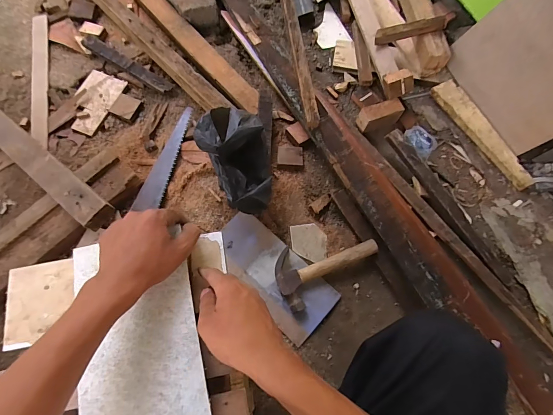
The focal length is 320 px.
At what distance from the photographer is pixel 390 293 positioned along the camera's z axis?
66.6 centimetres

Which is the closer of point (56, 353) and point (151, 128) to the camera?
point (56, 353)

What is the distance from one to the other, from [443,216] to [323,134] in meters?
0.316

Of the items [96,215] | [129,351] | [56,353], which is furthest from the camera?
[96,215]

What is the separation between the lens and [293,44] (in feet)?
2.564

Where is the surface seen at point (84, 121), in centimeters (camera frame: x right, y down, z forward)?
(-48.4, -21.8, 80.5)

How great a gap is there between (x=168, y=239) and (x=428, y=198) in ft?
1.916

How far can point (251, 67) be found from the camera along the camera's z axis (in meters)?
0.884

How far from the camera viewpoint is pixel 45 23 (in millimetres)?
885

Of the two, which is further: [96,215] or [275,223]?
[275,223]

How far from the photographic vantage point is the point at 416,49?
826 mm

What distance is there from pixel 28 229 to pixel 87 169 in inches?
6.63

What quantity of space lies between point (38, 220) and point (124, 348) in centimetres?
47.8

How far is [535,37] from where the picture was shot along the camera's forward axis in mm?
681

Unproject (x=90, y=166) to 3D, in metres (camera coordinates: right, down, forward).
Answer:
(-0.409, -0.091, 0.699)

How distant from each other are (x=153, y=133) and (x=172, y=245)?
1.696 feet

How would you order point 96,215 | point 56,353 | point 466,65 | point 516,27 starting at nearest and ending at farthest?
1. point 56,353
2. point 96,215
3. point 516,27
4. point 466,65

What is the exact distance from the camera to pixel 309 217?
723mm

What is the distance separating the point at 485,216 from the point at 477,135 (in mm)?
200

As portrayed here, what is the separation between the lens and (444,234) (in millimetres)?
685

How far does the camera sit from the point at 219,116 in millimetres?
611

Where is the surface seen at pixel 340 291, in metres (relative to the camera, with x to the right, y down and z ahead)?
(0.132, 0.175, 0.662)

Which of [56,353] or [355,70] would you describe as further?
[355,70]
